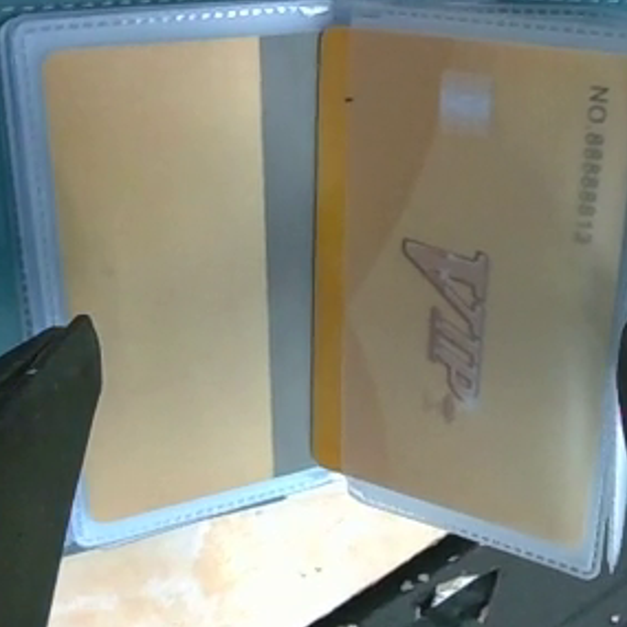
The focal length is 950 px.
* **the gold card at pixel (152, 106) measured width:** 0.035 meters
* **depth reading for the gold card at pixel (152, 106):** 0.154 meters
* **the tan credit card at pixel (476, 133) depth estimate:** 0.150 meters
